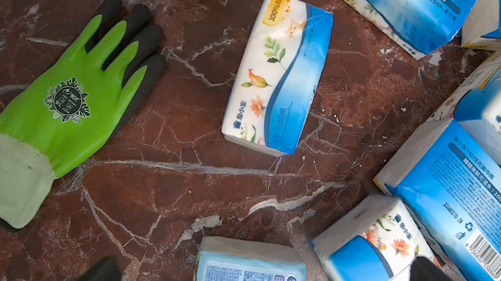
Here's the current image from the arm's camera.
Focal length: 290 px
Which of left or right would make the claim 'the green glove isn't on the gripper's ___' the truth, judging by the camera view?
A: left
B: right
B: right

Which direction, left or right, would you tug the green glove to get it nearer the middle of the image?
A: left
B: right
B: right

